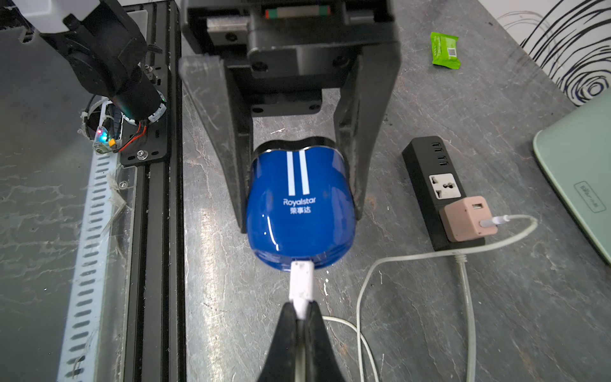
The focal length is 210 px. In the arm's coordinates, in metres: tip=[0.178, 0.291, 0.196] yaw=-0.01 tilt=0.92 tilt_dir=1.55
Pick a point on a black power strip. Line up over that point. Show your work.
Black power strip: pixel (426, 171)
Going straight down, the gripper lands at: (299, 305)
Gap right in the picture: about 0.178 m
Gap up in the picture: about 0.159 m
Picture right, in the arm's axes = (cos(yaw), sin(yaw)) = (cos(-0.01), sin(-0.01)) = (1.000, -0.010)
Picture up, in the arm's axes = (-sin(yaw), cos(yaw)) = (0.010, 1.000)
Move = gap right * picture right + gap up * picture up = 0.178 * (1.000, -0.010) + 0.159 * (0.010, 1.000) = (0.180, 0.157) m
Target = tip + move = (0.178, 0.291) + (0.180, 0.157) = (0.358, 0.448) m
Distance to move = sqrt(0.180^2 + 0.157^2) = 0.239 m
Lined up to begin with (within 0.02 m)? 0.239 >= 0.02, so no
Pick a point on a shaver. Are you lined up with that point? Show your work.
Shaver: pixel (298, 204)
Going straight down, the gripper lands at: (299, 305)
Gap right in the picture: about -0.001 m
Gap up in the picture: about 0.040 m
Picture right, in the arm's axes = (cos(yaw), sin(yaw)) = (cos(-0.01), sin(-0.01)) = (1.000, -0.010)
Picture up, in the arm's axes = (-sin(yaw), cos(yaw)) = (0.010, 1.000)
Move = gap right * picture right + gap up * picture up = -0.001 * (1.000, -0.010) + 0.040 * (0.010, 1.000) = (-0.001, 0.040) m
Target = tip + move = (0.178, 0.291) + (-0.001, 0.040) = (0.177, 0.331) m
Distance to move = sqrt((-0.001)^2 + 0.040^2) = 0.040 m
Lined up (within 0.02 m)? 0.040 >= 0.02, so no
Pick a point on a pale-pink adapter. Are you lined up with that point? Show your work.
Pale-pink adapter: pixel (467, 217)
Going straight down, the gripper lands at: (299, 305)
Gap right in the picture: about 0.183 m
Gap up in the picture: about 0.082 m
Picture right, in the arm's axes = (cos(yaw), sin(yaw)) = (cos(-0.01), sin(-0.01)) = (1.000, -0.010)
Picture up, in the arm's axes = (-sin(yaw), cos(yaw)) = (0.010, 1.000)
Move = gap right * picture right + gap up * picture up = 0.183 * (1.000, -0.010) + 0.082 * (0.010, 1.000) = (0.184, 0.080) m
Target = tip + move = (0.178, 0.291) + (0.184, 0.080) = (0.362, 0.371) m
Distance to move = sqrt(0.184^2 + 0.080^2) = 0.201 m
Lined up (within 0.02 m)? 0.201 >= 0.02, so no
